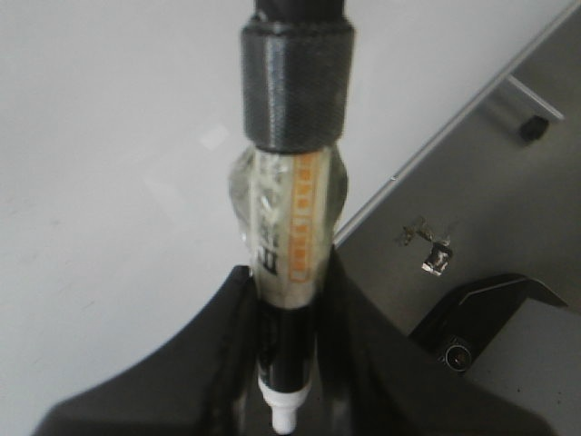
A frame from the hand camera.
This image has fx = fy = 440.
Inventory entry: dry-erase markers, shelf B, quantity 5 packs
[request] From the camera's point of view, is the black marker near (290,227) or the spot near (109,136) farther away?
[reply] Of the spot near (109,136) and the black marker near (290,227), the more distant from the viewpoint is the spot near (109,136).
[request] Is the camera closer to the spot at pixel (73,382) than to the spot at pixel (327,314)? Write 1 for yes and 0 for no.
[reply] 0
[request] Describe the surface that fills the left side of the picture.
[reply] A smooth, pale grey-white surface
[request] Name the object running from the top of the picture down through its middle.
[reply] It is a black-and-white marker with an orange strip on its label.
[request] Is the spot at pixel (444,203) less than 3000mm from the camera? Write 1 for yes and 0 for no.
[reply] 1
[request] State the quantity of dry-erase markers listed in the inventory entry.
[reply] 5 packs
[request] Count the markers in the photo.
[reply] One
